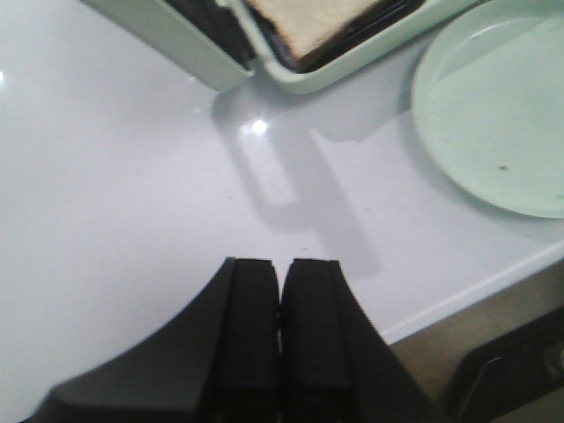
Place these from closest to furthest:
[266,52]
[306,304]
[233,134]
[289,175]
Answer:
1. [306,304]
2. [266,52]
3. [289,175]
4. [233,134]

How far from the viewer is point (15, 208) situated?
18.65 inches

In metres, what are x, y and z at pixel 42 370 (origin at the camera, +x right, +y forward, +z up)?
(-0.230, 0.417, -0.171)

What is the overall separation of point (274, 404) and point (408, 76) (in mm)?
356

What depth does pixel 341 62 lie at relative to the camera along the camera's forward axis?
1.123ft

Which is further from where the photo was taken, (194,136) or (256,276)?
(194,136)

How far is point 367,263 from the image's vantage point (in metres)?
0.352

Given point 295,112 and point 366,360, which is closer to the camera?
point 366,360

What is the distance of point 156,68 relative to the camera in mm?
467

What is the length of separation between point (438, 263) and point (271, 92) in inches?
8.49

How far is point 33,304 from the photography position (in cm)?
43.7

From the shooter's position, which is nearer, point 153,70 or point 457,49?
point 457,49

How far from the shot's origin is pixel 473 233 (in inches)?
13.14

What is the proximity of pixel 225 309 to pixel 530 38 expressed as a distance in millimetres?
369

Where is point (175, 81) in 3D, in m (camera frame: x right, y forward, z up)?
(-0.112, 0.455, 0.116)

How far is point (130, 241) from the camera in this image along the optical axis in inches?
16.61

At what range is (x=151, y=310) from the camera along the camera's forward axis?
1.303 feet

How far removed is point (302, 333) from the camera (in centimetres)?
8.3

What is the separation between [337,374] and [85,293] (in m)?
0.409

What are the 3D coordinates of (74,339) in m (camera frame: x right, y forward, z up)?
(-0.198, 0.414, -0.140)

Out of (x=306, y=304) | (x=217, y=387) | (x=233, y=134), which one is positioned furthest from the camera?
(x=233, y=134)

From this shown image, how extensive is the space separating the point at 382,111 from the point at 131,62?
0.282 meters

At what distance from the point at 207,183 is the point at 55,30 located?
0.298m
